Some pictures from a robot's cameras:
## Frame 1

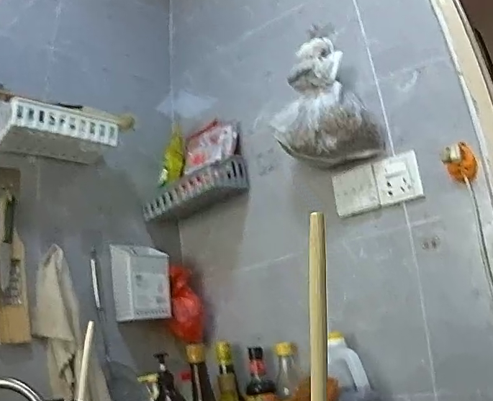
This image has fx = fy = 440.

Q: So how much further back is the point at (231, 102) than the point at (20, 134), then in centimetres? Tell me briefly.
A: I'd say 30.2 centimetres.
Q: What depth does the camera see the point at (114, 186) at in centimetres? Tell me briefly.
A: I'd say 102.2 centimetres.
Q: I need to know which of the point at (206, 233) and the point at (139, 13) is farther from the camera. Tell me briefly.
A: the point at (139, 13)
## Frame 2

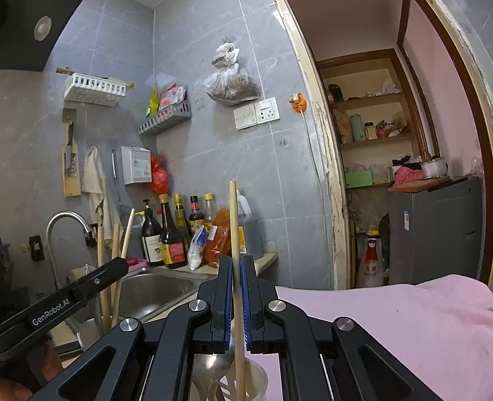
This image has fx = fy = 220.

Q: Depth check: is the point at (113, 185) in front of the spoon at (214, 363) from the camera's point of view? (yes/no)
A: No.
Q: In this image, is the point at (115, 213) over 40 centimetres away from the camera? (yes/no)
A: Yes.
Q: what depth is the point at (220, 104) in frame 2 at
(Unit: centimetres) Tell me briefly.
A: The camera is 82.4 centimetres from the point at (220, 104) in frame 2.
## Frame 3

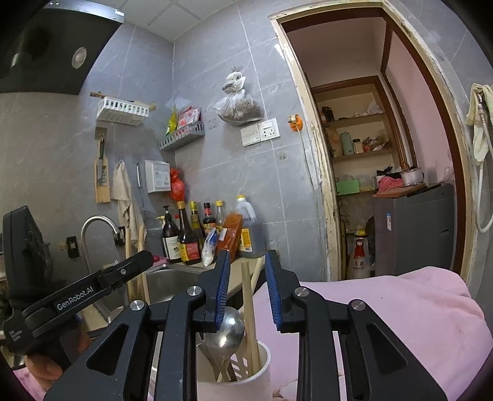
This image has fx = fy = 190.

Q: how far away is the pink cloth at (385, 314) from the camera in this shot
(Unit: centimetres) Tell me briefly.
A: Approximately 21.2 centimetres.
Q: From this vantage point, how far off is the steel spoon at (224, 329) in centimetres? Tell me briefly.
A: It's roughly 12.0 centimetres from the lens.
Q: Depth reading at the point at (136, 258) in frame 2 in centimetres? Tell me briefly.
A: Approximately 78.8 centimetres.
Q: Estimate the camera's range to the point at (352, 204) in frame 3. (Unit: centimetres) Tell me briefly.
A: Around 175.7 centimetres.
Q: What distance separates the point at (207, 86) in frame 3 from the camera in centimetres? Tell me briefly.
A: 87.7 centimetres from the camera.
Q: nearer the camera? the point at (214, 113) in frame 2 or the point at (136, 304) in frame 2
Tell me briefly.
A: I'd say the point at (136, 304) in frame 2.
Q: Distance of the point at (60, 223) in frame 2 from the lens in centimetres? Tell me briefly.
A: About 55.9 centimetres.
